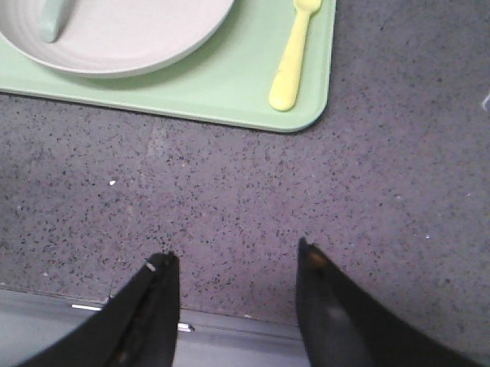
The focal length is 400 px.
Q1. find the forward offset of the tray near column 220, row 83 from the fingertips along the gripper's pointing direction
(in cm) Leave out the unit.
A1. 25.0

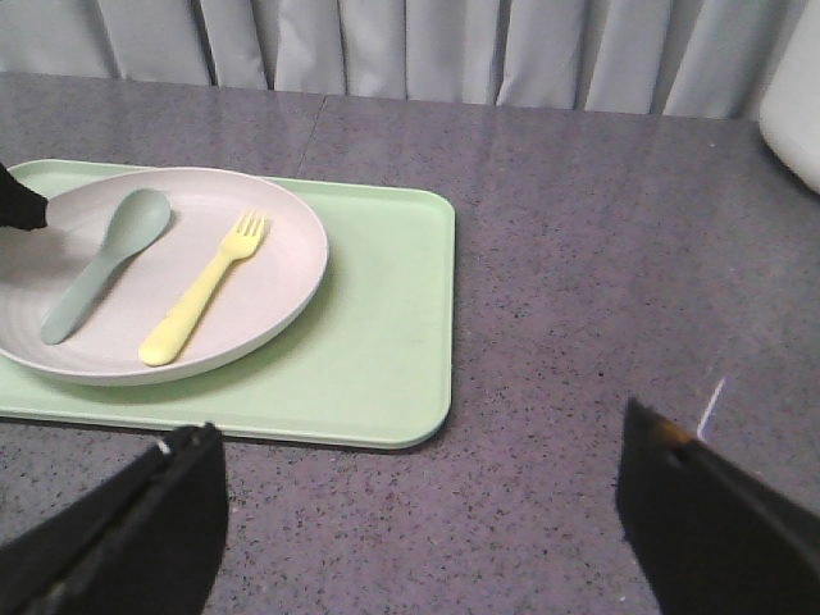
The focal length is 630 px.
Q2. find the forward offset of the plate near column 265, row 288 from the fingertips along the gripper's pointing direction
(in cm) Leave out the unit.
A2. 31.7

